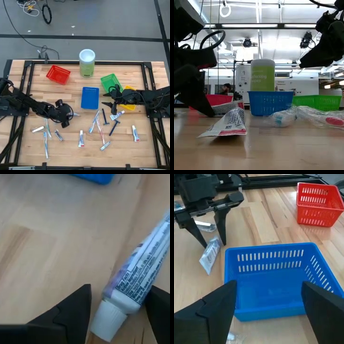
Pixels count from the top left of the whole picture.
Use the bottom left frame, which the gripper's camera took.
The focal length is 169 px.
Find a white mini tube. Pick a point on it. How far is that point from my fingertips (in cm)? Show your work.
Where the fingertips would meet: pixel (118, 293), depth: about 11.0 cm
White mini tube: pixel (148, 267), depth: about 9.3 cm
Ahead = object depth - fingertip depth = 9.3 - 11.0 = -1.7 cm
Right of the fingertips: about 1.5 cm
Down from the fingertips: about -1.7 cm
Total distance = sqrt(ahead^2 + right^2 + down^2) = sqrt((-1.7)^2 + 1.5^2 + (-1.7)^2) = 2.8 cm
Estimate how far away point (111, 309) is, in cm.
9.4
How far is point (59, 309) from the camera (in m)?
0.071
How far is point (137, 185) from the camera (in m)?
0.139
